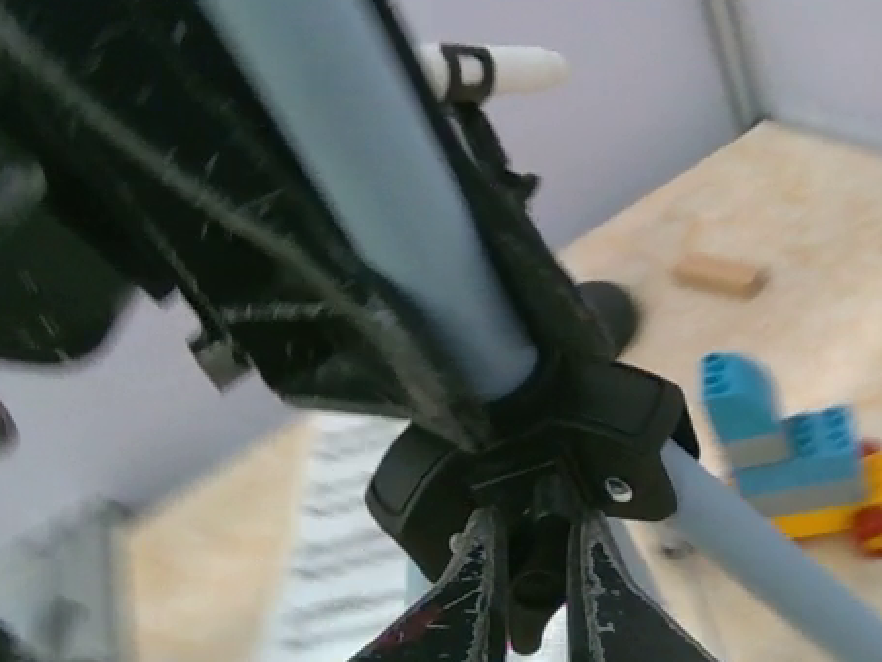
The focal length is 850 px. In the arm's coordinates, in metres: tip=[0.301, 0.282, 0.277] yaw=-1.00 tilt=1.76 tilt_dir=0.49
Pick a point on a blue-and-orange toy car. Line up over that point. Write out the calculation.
Blue-and-orange toy car: pixel (818, 477)
Going straight down, the gripper lands at: (545, 530)
Gap right in the picture ≈ 0.055 m
Gap up in the picture ≈ 0.201 m
Picture right, in the arm's axes = (cos(yaw), sin(yaw)) = (cos(-1.00), sin(-1.00)) = (0.540, -0.841)
Picture up, in the arm's axes = (-sin(yaw), cos(yaw)) = (0.841, 0.540)
Move = gap right × picture right + gap up × picture up = 0.055 × (0.540, -0.841) + 0.201 × (0.841, 0.540) = (0.199, 0.062) m
Goal = tip + move = (0.301, 0.282) + (0.199, 0.062) = (0.500, 0.344) m
Length of the move = √(0.199² + 0.062²) = 0.208 m
Already lined up (within 0.02 m)? 0.208 ≥ 0.02, so no
